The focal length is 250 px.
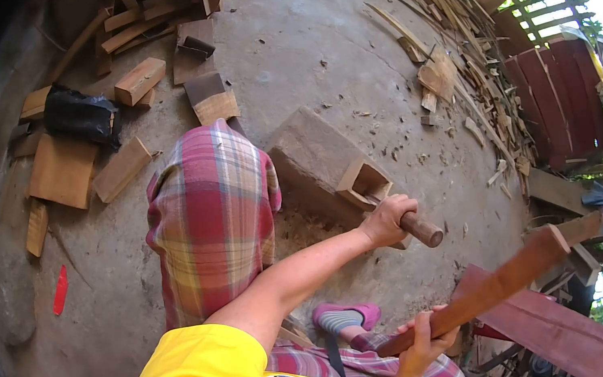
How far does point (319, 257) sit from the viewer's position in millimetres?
350

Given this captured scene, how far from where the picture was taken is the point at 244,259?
22.6 centimetres

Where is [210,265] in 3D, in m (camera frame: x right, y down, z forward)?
(-0.081, 0.064, 0.197)

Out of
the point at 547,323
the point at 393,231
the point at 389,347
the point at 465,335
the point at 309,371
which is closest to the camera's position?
the point at 309,371

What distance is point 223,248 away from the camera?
19.7cm

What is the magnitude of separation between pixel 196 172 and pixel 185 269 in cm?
8.6

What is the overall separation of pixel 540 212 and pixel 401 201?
2147 mm

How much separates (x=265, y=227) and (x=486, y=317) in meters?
1.060

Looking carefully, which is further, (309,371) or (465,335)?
(465,335)

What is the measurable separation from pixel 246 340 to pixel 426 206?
89.2cm

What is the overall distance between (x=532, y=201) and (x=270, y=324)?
224.1 centimetres

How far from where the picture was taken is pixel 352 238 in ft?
1.321

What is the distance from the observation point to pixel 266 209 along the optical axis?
9.02 inches

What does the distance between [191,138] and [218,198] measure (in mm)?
56

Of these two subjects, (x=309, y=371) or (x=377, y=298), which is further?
(x=377, y=298)

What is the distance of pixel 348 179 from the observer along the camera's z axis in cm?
57.3

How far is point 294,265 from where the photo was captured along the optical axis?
0.322 metres

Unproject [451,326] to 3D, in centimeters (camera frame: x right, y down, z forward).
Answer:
(18.6, 17.5, 23.5)

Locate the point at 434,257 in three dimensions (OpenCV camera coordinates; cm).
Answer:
(54.7, 28.2, 88.9)

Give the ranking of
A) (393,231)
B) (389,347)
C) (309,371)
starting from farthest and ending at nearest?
(393,231)
(389,347)
(309,371)

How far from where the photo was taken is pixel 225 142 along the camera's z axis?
0.628 ft

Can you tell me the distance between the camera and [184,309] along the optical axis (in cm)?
21.7

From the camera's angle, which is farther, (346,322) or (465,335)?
(465,335)
